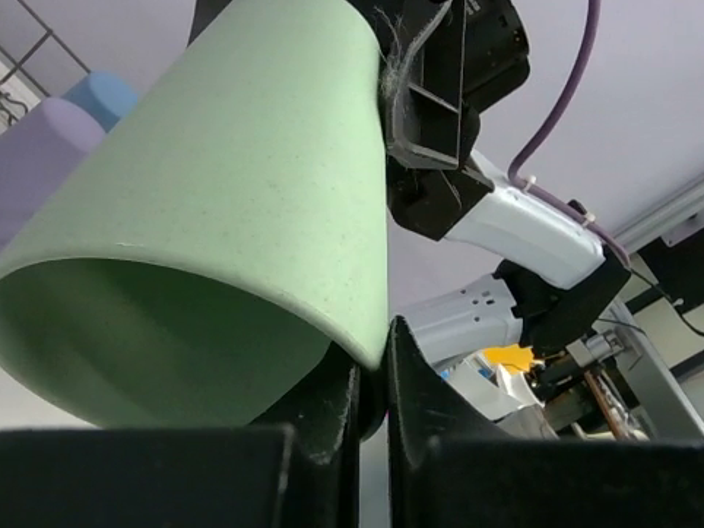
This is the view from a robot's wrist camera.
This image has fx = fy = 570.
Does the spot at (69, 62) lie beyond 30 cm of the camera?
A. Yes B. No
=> A
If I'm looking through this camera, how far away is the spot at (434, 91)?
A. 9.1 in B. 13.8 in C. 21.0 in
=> A
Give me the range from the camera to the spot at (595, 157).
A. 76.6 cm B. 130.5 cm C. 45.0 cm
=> A
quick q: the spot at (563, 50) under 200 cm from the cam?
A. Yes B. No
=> A
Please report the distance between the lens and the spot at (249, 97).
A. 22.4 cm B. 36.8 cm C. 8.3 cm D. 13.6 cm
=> D
